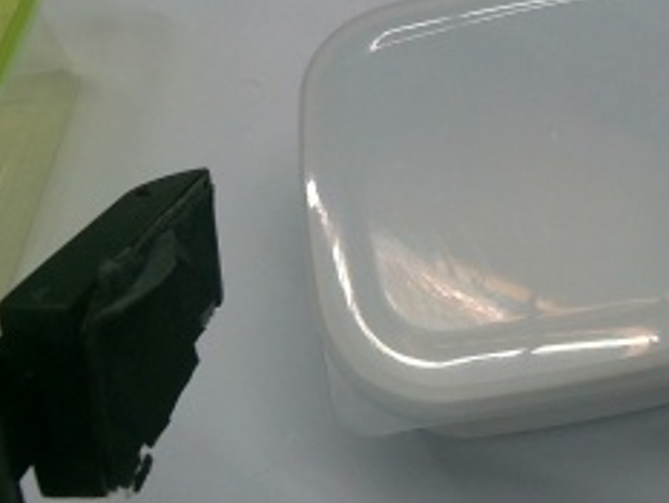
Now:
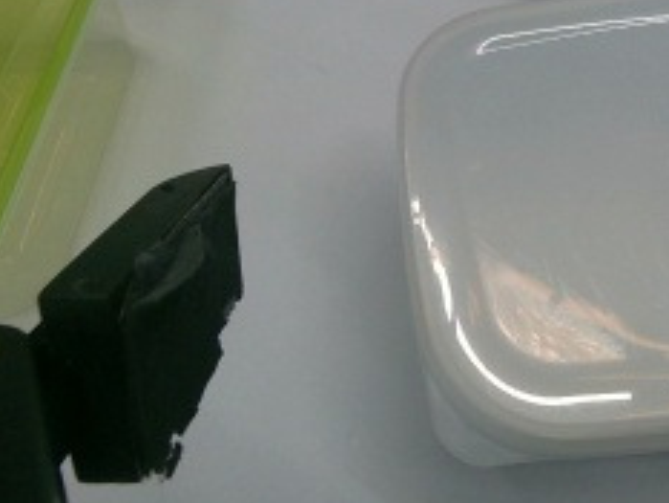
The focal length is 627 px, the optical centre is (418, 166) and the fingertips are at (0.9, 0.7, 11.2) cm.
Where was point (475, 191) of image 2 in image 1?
[372, 176]
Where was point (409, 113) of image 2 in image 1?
[310, 108]
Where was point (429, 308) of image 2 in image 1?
[322, 291]
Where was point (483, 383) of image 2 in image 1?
[374, 354]
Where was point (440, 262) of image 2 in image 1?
[338, 247]
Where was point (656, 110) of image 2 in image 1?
[542, 88]
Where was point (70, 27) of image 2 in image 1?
[1, 56]
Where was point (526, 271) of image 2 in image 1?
[416, 246]
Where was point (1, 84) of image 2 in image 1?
out of view
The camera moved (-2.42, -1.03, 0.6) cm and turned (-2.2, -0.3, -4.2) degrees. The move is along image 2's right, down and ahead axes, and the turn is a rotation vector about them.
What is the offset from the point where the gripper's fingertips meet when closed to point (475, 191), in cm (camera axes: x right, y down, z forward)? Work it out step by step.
Same point in image 1: (372, 176)
Lens distortion: small
With the camera's turn undone = (372, 176) rotated by (2.2, 0.3, 4.2) degrees = (376, 149)
Parallax in x = 376 - 475 = -99 px
Pixels from centre = 376 - 418 = -42 px
Depth = (focal length × move right - pixels from centre × move ahead) / parallax = (627 × (-2.42) - (-42) × 0.6) / (-99) = (-1517.34 - (-25.2)) / (-99) = -1492.14 / (-99) = 15.1 cm
Right of the camera = (x - centre x) × depth / focal length = (475 - 418) × 15.1 / 627 = 1.4 cm
Down from the camera = (y - centre y) × depth / focal length = (191 - 166) × 15.1 / 627 = 0.6 cm
Offset = (right, down, depth) - fingertips = (1.4, 0.6, 15.1) - (0.9, 0.7, 11.2) = (0.5, -0.1, 3.9) cm
If I closed now, would that point be between the fingertips? no
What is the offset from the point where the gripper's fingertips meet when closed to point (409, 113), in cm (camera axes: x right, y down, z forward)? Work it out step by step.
Same point in image 1: (310, 108)
Lens distortion: small
With the camera's turn undone = (310, 108) rotated by (2.2, 0.3, 4.2) degrees = (318, 76)
Parallax in x = 318 - 409 = -91 px
Pixels from centre = 318 - 418 = -100 px
Depth = (focal length × move right - pixels from centre × move ahead) / parallax = (627 × (-2.42) - (-100) × 0.6) / (-91) = (-1517.34 - (-60)) / (-91) = -1457.34 / (-91) = 16.0 cm
Right of the camera = (x - centre x) × depth / focal length = (409 - 418) × 16.0 / 627 = -0.2 cm
Down from the camera = (y - centre y) × depth / focal length = (113 - 166) × 16.0 / 627 = -1.4 cm
Offset = (right, down, depth) - fingertips = (-0.2, -1.4, 16.0) - (0.9, 0.7, 11.2) = (-1.1, -2.1, 4.8) cm
If I closed now, would that point be between the fingertips? no
